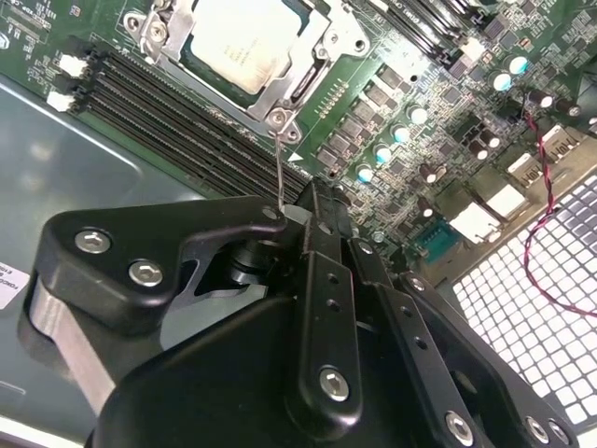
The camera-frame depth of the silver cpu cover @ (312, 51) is 17cm.
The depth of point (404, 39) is 18cm.
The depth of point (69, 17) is 18cm.
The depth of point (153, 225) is 8cm.
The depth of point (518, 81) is 18cm.
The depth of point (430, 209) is 21cm.
